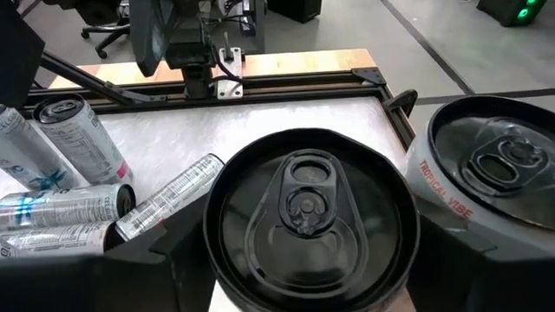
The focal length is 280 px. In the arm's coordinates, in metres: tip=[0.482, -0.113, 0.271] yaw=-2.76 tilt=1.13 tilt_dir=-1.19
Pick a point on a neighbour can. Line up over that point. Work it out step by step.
Neighbour can: pixel (88, 238)
Going straight down, the gripper lands at: (303, 202)
Error right in the image ≈ -0.229 m
Error up in the image ≈ 0.092 m (as if seen from straight overhead; perspective puts the point's pixel below the landing spot)
Image right, in the arm's axes = (cos(yaw), sin(yaw)) = (cos(-2.76), sin(-2.76)) = (-0.928, -0.372)
Image up, in the arm's axes = (-sin(yaw), cos(yaw)) = (0.372, -0.928)
Move = error right * image right + error up * image up = -0.229 * (-0.928, -0.372) + 0.092 * (0.372, -0.928) = (0.247, 0.000) m
New position = tip + move = (0.482, -0.113) + (0.247, 0.000) = (0.729, -0.113) m
Distance to move = sqrt(0.247^2 + 0.000^2) = 0.247 m
Lined up before the move (within 0.02 m)? 0.247 >= 0.02, so no
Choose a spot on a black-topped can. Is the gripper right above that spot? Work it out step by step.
Black-topped can: pixel (310, 215)
Going straight down, the gripper lands at: (303, 202)
Error right in the image ≈ -0.001 m
Error up in the image ≈ -0.021 m
Image right, in the arm's axes = (cos(yaw), sin(yaw)) = (cos(-2.76), sin(-2.76)) = (-0.928, -0.372)
Image up, in the arm's axes = (-sin(yaw), cos(yaw)) = (0.372, -0.928)
Move = error right * image right + error up * image up = -0.001 * (-0.928, -0.372) + (-0.021) * (0.372, -0.928) = (-0.007, 0.020) m
New position = tip + move = (0.482, -0.113) + (-0.007, 0.020) = (0.475, -0.093) m
Distance to move = sqrt((-0.007)^2 + 0.020^2) = 0.021 m
Lined up (within 0.02 m)? 0.021 >= 0.02, so no
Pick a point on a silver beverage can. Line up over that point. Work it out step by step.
Silver beverage can: pixel (31, 163)
Going straight down, the gripper lands at: (303, 202)
Error right in the image ≈ -0.330 m
Error up in the image ≈ 0.181 m
Image right, in the arm's axes = (cos(yaw), sin(yaw)) = (cos(-2.76), sin(-2.76)) = (-0.928, -0.372)
Image up, in the arm's axes = (-sin(yaw), cos(yaw)) = (0.372, -0.928)
Move = error right * image right + error up * image up = -0.330 * (-0.928, -0.372) + 0.181 * (0.372, -0.928) = (0.374, -0.045) m
New position = tip + move = (0.482, -0.113) + (0.374, -0.045) = (0.856, -0.158) m
Distance to move = sqrt(0.374^2 + (-0.045)^2) = 0.377 m
Lined up before the move (within 0.02 m)? 0.377 >= 0.02, so no
